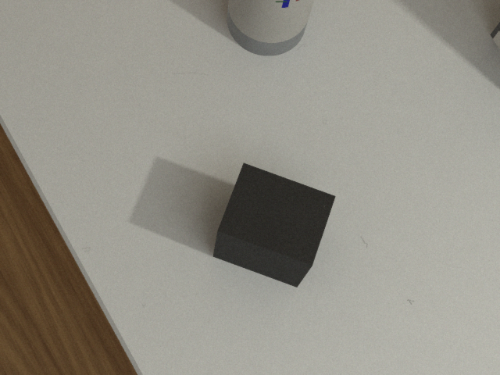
The distance of the point at (225,196) from the block located at (273,225) is about 2.3 inches.
The actual distance between the point at (258,246) and the point at (155,51) is close to 5.5 inches.
The z-distance from the camera to the block located at (273,225) is 14.3 inches.
